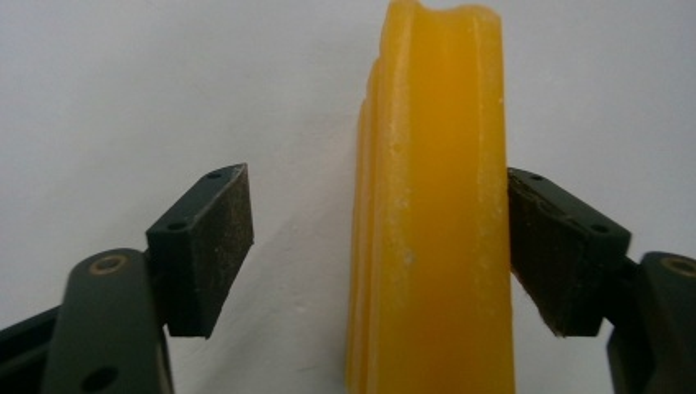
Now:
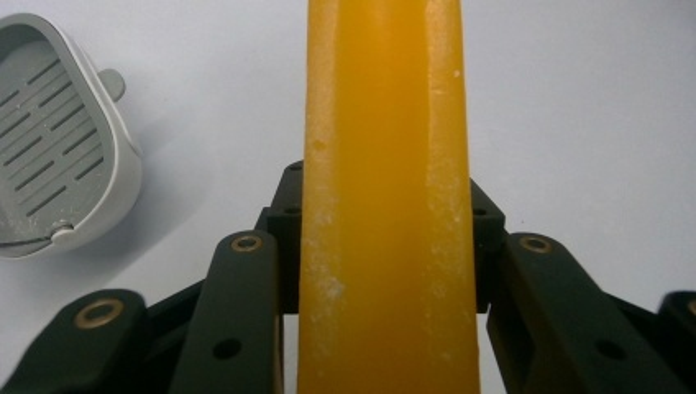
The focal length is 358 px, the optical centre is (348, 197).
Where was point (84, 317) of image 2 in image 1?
on the gripper
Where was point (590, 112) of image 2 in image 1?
out of view
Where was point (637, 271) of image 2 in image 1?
[616, 172]
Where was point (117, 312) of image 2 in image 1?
on the gripper
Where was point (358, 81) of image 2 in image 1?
moved
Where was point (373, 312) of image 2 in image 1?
moved
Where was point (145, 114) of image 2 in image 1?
out of view
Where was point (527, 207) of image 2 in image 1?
hidden
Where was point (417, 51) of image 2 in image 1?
moved
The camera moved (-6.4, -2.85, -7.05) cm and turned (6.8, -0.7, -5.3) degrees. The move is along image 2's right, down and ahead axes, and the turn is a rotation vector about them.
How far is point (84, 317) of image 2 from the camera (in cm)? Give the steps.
Same point in image 1: it moves with the camera, so can't triangulate
Depth by eye ≈ 5.8 cm
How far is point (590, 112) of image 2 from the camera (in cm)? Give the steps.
Same point in image 1: out of view, so can't triangulate
Depth by eye ≈ 25.6 cm
